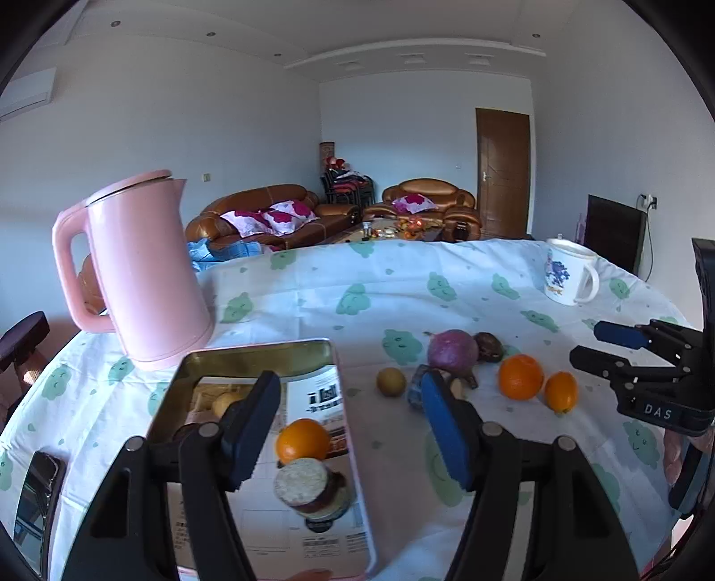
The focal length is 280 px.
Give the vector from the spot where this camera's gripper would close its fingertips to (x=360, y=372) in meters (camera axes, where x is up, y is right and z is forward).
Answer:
(-0.032, 0.011, 0.140)

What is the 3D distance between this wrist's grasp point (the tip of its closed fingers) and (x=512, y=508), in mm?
98

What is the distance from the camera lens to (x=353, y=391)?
0.810 ft

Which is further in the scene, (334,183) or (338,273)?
(334,183)

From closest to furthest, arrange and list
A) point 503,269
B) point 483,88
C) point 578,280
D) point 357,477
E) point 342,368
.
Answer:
point 357,477, point 342,368, point 578,280, point 503,269, point 483,88

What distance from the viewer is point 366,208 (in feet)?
11.466

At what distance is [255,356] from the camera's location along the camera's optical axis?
24.6cm

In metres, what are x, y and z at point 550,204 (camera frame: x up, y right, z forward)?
(1.361, 2.699, 2.751)

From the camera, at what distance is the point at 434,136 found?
11.510 ft

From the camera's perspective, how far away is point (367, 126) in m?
3.795

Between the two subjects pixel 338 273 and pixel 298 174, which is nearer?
pixel 338 273

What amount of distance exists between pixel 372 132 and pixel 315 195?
149.5cm

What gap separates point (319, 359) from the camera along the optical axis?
25.4 centimetres

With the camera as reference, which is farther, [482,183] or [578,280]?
[482,183]

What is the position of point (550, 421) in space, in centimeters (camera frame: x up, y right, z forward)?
(-10.4, 18.1, 18.1)

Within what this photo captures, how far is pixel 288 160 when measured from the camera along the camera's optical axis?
138.21 inches

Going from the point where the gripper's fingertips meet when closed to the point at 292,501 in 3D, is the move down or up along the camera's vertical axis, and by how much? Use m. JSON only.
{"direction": "down", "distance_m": 0.058}

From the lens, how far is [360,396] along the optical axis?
0.241 metres

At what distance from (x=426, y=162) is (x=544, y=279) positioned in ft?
13.399

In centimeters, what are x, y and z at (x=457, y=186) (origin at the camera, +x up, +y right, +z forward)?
(186.3, 168.2, 373.4)

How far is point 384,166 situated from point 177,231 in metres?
4.399

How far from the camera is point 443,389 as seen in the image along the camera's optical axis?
96 millimetres

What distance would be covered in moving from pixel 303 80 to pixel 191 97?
2301 millimetres

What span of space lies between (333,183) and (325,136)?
107.8 cm

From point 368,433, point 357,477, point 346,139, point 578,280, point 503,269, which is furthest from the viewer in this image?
point 346,139

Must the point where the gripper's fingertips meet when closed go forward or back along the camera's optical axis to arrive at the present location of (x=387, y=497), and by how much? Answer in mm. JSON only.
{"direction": "forward", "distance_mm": 20}

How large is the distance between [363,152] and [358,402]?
4615 mm
